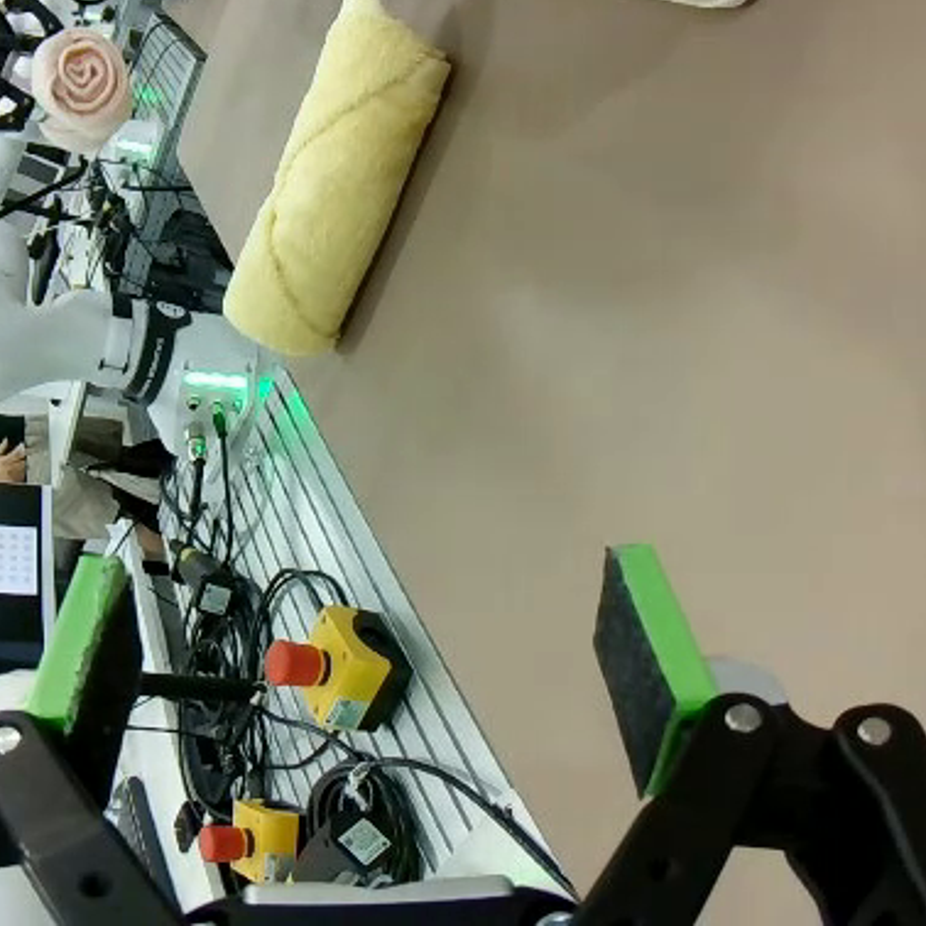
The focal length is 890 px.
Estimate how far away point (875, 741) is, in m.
0.088
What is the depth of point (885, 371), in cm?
24.4
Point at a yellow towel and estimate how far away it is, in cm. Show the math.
Position in the image: (319, 226)
Edges: (272, 346), (401, 23)
Size in pixels = sqrt((401 - 272)^2 + (346 - 23)^2) = 348 px
Real size: about 21.6 cm
Distance = focal length * real size / size in pixels = 890 * 21.6 / 348 = 55.2 cm
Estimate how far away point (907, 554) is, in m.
0.224
